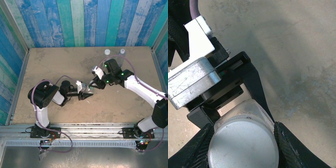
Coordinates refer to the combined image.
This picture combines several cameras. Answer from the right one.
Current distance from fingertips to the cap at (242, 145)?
0.017 m
